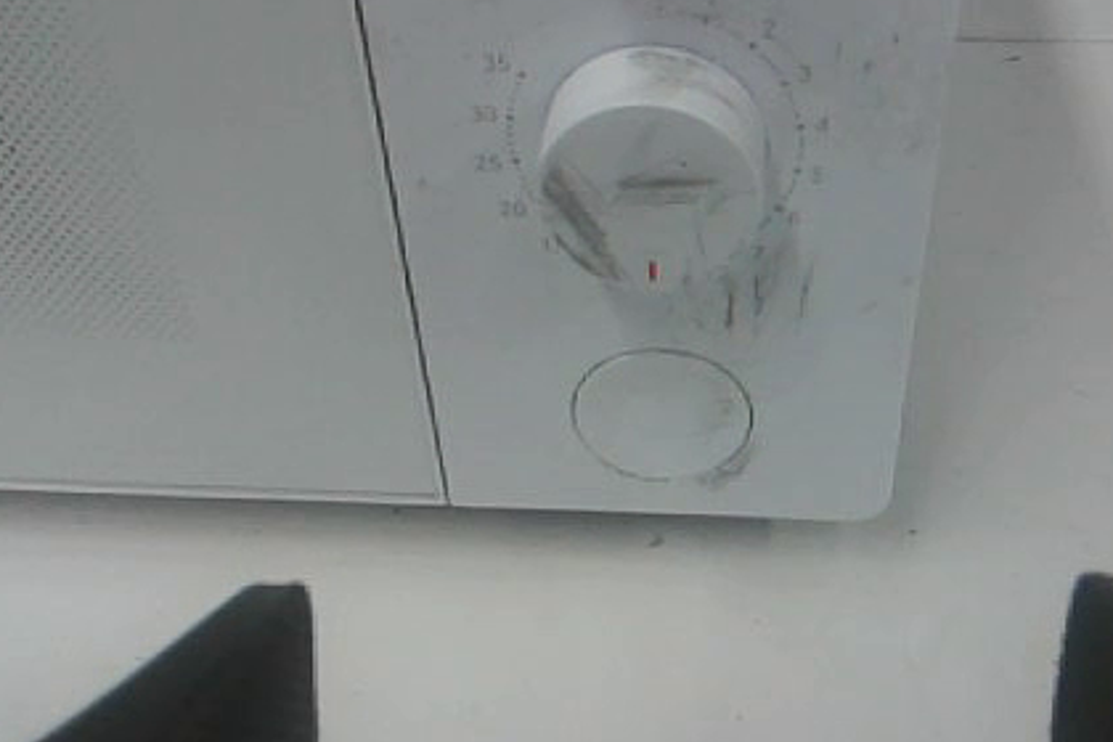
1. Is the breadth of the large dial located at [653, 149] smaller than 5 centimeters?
yep
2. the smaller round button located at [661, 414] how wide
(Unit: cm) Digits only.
3.5
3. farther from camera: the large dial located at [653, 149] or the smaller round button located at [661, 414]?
smaller round button
